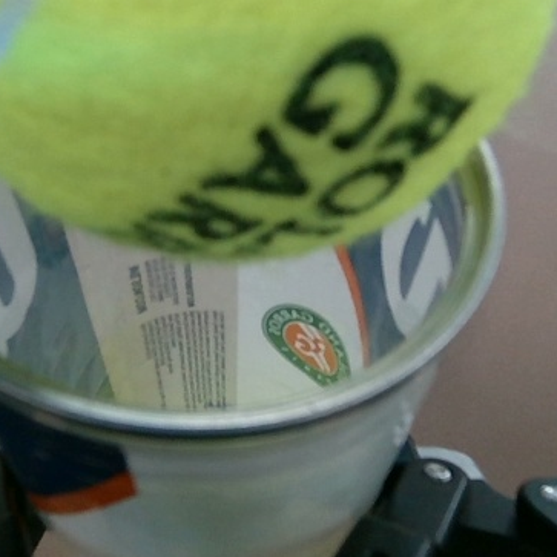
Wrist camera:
From the current fingertip position, the ball located at 221,28 is reached by moving 0.007 m to the right, 0.088 m up and 0.101 m back.
